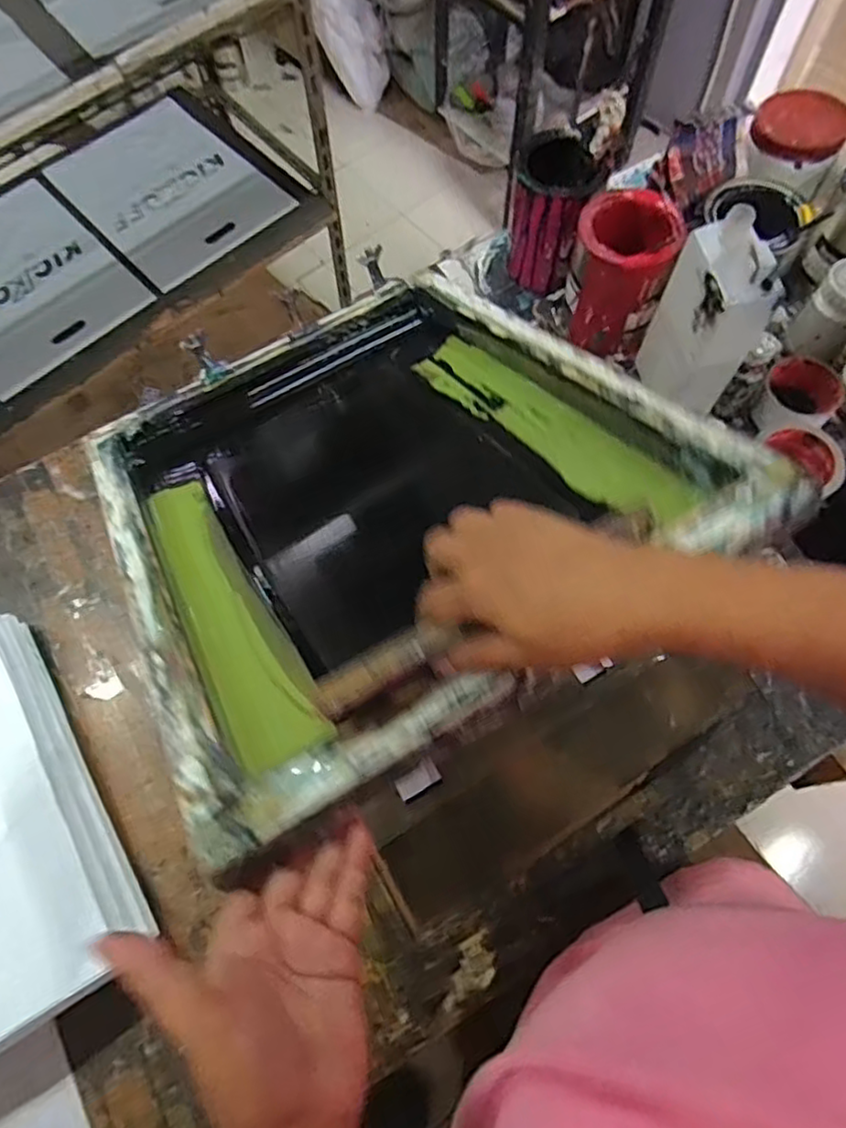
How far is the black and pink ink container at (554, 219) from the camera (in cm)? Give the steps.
Opposite edges: (577, 135), (517, 286)
Actual span ≈ 19.9 cm
Apparent span = √((577 − 517)² + (286 − 135)²) = 162 px
Focal length ≈ 650 px
Distance = focal length × actual span / apparent span = 650 × 19.9 / 162 = 79.8 cm
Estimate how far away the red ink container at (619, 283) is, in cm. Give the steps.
Opposite edges: (653, 190), (581, 348)
Actual span ≈ 19.9 cm
Apparent span = √((653 − 581)² + (348 − 190)²) = 174 px
Distance = focal length × actual span / apparent span = 650 × 19.9 / 174 = 74.3 cm
